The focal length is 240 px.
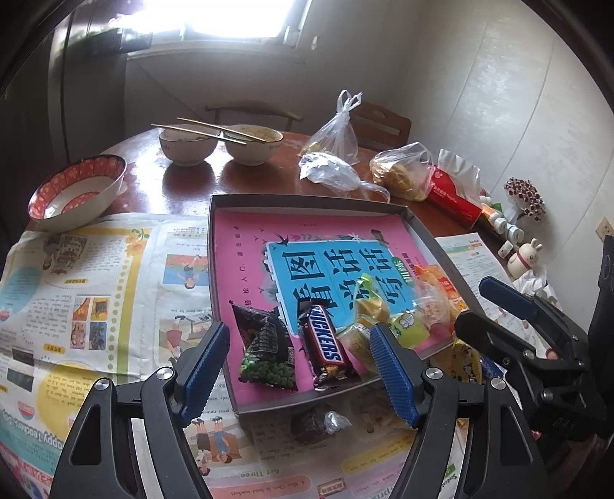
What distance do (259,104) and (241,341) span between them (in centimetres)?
122.8

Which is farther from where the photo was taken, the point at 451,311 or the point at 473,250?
the point at 473,250

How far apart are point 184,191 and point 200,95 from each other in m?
0.983

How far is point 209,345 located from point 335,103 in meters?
1.412

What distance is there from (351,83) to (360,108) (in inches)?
8.86

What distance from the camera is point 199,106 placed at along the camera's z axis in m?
0.960

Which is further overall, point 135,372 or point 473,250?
point 473,250

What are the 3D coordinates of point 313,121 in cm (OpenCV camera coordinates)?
(4.2, -73.1, 121.0)

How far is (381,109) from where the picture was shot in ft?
3.583

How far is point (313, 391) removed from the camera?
15.1 centimetres

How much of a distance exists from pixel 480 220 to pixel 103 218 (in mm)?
821

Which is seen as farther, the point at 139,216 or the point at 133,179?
the point at 133,179

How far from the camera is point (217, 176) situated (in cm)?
36.8

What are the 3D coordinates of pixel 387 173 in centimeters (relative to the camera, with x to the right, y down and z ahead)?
(17.1, -16.3, 47.0)

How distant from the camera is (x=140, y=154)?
0.376m

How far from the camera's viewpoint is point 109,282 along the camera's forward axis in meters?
0.173

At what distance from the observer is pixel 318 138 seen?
48.4cm

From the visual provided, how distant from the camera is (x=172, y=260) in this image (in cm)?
22.1

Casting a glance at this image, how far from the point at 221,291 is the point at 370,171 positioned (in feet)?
1.639

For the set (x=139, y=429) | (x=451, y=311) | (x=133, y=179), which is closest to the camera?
(x=139, y=429)

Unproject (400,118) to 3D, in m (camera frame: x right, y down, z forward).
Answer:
(0.528, -0.751, 1.124)

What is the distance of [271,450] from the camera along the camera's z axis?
0.125 meters

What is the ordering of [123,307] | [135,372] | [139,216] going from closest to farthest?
[135,372] → [123,307] → [139,216]
